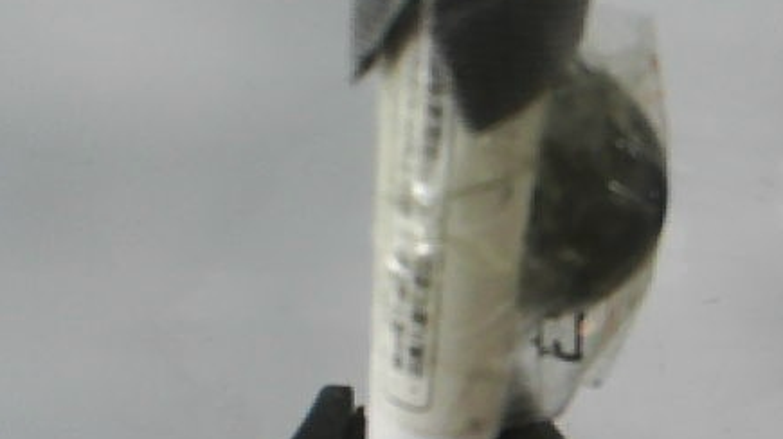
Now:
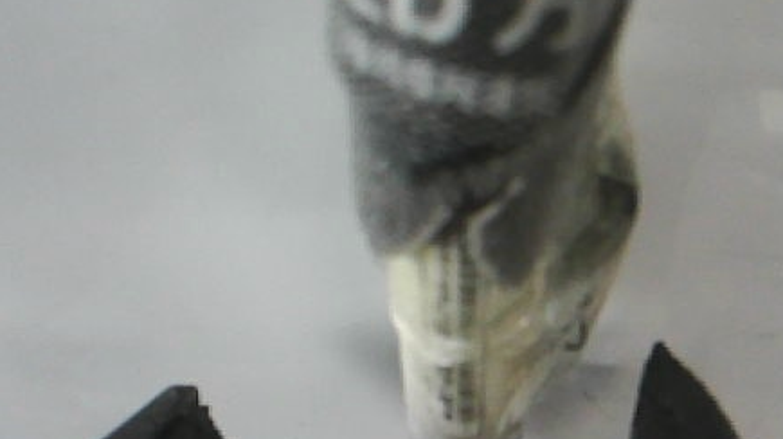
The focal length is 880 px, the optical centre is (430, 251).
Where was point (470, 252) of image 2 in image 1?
moved
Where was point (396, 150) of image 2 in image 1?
moved
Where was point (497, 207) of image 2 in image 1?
moved
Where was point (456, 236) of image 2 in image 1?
moved
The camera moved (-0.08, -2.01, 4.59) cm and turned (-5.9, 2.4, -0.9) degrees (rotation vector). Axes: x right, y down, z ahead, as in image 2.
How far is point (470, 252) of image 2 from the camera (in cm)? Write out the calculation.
In image 1: it moved, so can't triangulate
Depth ≈ 7.8 cm
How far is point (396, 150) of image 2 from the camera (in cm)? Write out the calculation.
In image 1: it moved, so can't triangulate
Depth ≈ 7.3 cm
